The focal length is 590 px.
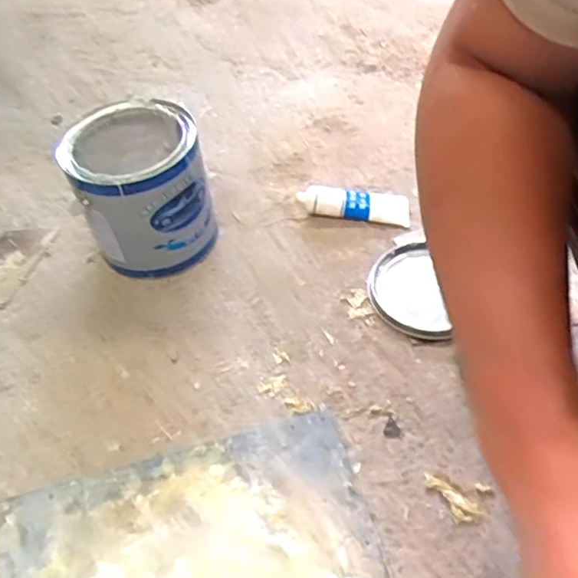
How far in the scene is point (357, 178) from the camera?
0.838 metres

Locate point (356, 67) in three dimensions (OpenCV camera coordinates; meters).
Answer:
(0.120, -0.396, 1.050)

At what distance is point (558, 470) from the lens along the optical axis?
0.826ft

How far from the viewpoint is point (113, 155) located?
0.736 meters

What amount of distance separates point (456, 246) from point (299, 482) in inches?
12.56

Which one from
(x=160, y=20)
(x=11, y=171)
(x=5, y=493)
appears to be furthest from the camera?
(x=160, y=20)

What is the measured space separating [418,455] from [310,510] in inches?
4.77

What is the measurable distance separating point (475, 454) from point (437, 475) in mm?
46

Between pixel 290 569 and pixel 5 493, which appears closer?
pixel 290 569

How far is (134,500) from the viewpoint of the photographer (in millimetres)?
540

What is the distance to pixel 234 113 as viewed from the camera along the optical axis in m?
0.964

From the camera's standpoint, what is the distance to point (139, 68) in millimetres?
1038

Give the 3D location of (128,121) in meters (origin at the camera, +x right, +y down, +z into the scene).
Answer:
(-0.194, -0.203, 0.713)

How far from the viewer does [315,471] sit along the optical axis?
553 mm

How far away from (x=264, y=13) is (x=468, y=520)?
1042 millimetres

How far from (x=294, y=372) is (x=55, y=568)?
287 mm

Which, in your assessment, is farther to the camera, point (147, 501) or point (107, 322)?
point (107, 322)

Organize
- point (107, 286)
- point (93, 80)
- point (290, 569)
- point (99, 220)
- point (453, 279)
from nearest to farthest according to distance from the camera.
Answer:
point (453, 279) < point (290, 569) < point (99, 220) < point (107, 286) < point (93, 80)

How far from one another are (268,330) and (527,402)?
1.394 feet

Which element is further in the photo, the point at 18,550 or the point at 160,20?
the point at 160,20

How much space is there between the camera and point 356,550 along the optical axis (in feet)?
1.668

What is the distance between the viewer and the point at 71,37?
1.115 metres

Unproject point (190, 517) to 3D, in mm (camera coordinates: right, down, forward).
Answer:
(-89, 206, 528)
